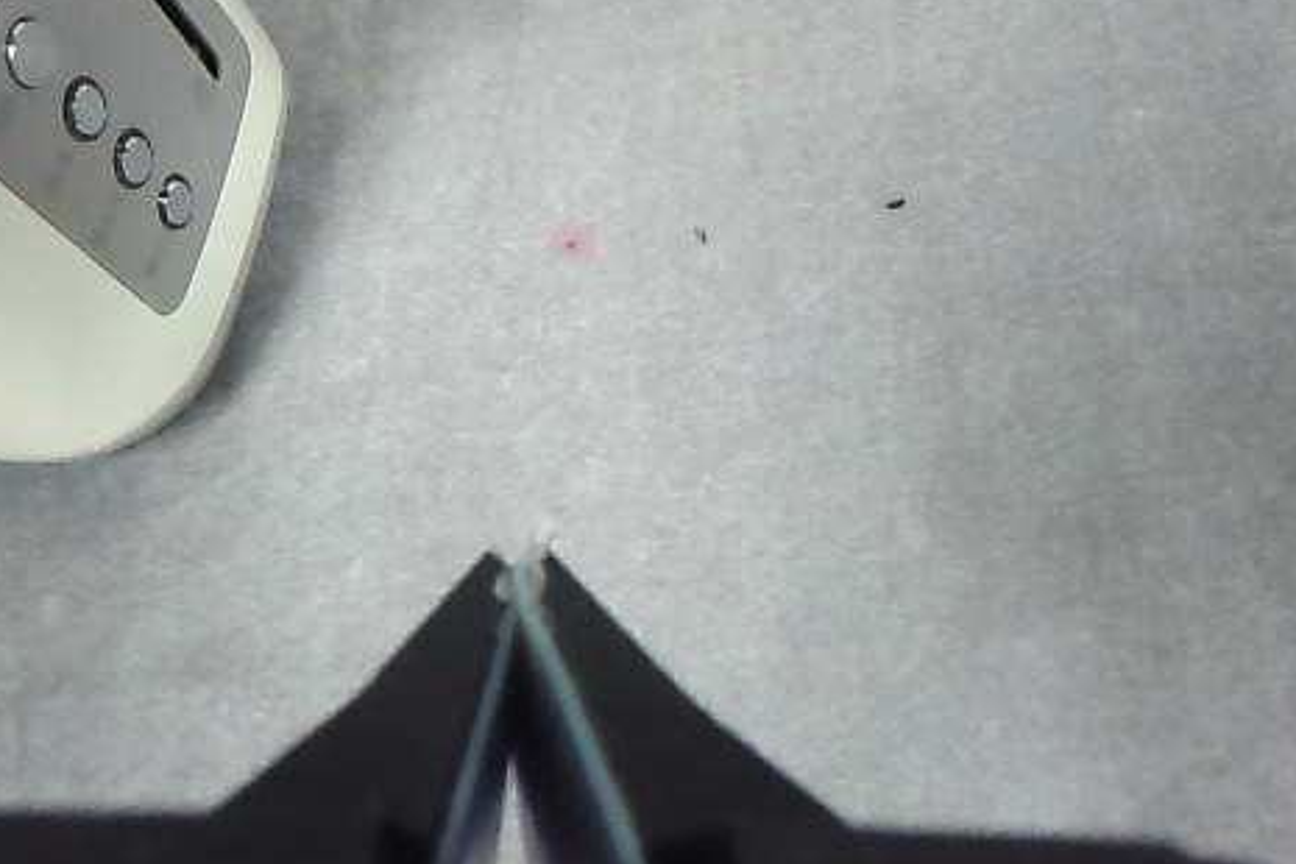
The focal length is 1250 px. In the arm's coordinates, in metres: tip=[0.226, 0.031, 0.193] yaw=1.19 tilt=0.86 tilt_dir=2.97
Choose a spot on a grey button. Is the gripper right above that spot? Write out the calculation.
Grey button: pixel (132, 149)
Where the gripper would land: (713, 792)
Error right in the image: about -0.117 m
Error up in the image: about 0.132 m
Image right, in the arm's axes = (cos(yaw), sin(yaw)) = (cos(1.19), sin(1.19)) = (0.372, 0.928)
Image up, in the arm's axes = (-sin(yaw), cos(yaw)) = (-0.928, 0.372)
Move = error right * image right + error up * image up = -0.117 * (0.372, 0.928) + 0.132 * (-0.928, 0.372) = (-0.166, -0.059) m
Target = tip + move = (0.226, 0.031) + (-0.166, -0.059) = (0.060, -0.028) m
Distance to move = sqrt((-0.166)^2 + (-0.059)^2) = 0.176 m
Lined up (within 0.02 m)? 0.176 >= 0.02, so no
